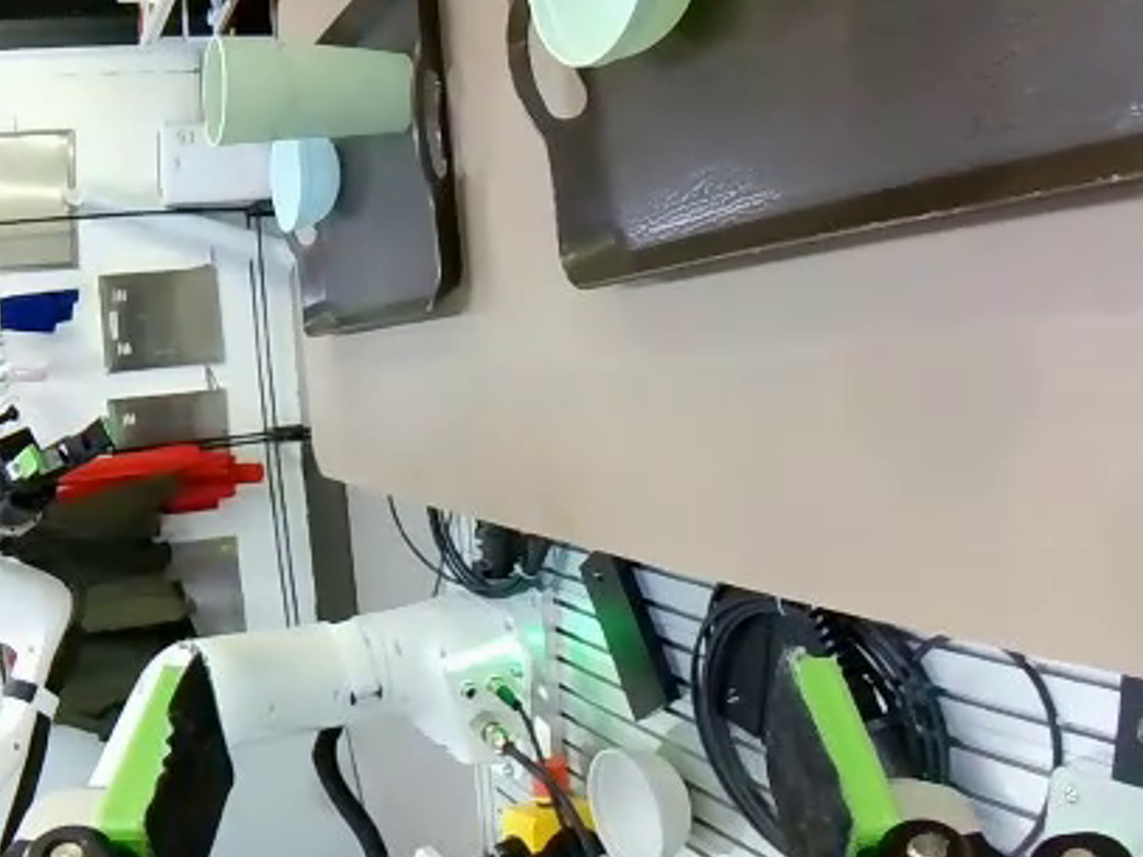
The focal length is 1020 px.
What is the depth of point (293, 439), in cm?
444.6
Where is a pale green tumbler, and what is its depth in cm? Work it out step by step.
Position in the image: (265, 88)
Edges: (307, 46), (307, 136)
Size in the image = 136 - 46 = 90 px
True size ≈ 7.0 cm
Depth = focal length · true size / size in the image = 1020 · 7.0 / 90 = 79.3 cm
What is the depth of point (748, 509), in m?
0.482
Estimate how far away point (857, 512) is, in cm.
41.4
